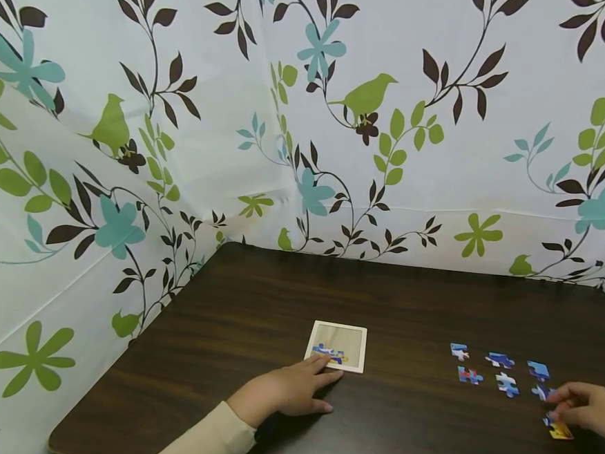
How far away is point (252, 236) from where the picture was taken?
0.910 m

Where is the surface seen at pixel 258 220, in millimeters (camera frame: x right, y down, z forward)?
(-119, -19, 871)

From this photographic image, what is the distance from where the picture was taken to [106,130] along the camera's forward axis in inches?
17.29

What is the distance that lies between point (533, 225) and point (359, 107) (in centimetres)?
45.8

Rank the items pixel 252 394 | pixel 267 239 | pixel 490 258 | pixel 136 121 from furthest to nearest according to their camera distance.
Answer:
pixel 267 239 > pixel 490 258 > pixel 136 121 > pixel 252 394

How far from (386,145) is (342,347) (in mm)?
436

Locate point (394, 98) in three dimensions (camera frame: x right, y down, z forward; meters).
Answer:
(0.157, -0.244, 0.531)

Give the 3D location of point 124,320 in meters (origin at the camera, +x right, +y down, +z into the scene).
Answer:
(-0.325, 0.190, 0.594)

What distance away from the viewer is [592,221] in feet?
1.997

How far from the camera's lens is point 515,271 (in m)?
0.748

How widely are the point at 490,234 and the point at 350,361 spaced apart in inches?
16.74

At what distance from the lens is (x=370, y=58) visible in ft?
1.650

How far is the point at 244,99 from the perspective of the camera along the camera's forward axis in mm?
612

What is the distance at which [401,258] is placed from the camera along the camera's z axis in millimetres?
770

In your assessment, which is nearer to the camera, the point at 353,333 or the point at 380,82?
the point at 380,82

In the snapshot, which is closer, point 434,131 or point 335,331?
point 434,131

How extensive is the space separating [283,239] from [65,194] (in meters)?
0.493

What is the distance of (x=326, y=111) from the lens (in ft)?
1.843

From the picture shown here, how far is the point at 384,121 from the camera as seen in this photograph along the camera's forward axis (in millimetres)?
560

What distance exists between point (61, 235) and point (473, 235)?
743 mm

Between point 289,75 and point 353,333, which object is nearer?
point 289,75

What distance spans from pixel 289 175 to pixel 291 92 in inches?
9.10

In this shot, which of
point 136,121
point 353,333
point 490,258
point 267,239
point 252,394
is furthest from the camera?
point 267,239
